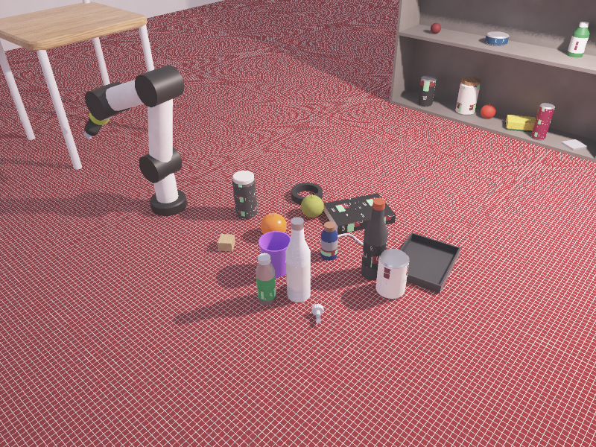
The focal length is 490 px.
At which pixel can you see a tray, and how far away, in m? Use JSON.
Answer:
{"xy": [429, 261], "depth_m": 1.358}

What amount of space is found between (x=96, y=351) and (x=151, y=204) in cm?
55.8

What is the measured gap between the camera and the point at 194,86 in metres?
2.496

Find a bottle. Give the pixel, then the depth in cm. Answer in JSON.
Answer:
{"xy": [328, 242], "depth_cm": 133.7}

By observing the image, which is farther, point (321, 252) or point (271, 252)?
point (321, 252)

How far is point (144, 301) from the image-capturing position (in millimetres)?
1256

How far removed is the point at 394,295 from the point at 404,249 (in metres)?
0.198

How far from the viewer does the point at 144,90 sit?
130.1cm

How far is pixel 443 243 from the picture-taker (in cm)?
139.0

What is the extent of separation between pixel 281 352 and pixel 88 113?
5.401 ft

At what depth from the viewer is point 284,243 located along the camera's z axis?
4.352 ft

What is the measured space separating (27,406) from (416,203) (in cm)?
119.4

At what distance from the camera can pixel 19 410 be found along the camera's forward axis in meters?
1.007

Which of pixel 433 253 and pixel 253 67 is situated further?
pixel 253 67

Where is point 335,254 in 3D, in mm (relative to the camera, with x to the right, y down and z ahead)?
(105, 86, 1371)

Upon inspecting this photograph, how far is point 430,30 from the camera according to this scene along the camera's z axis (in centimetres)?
204.7

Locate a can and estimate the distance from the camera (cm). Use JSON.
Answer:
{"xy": [392, 273], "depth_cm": 119.5}

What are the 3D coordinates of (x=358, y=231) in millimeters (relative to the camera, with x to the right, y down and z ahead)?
(183, 24, 1482)

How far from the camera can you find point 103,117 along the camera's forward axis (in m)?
1.430

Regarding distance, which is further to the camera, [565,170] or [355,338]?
[565,170]
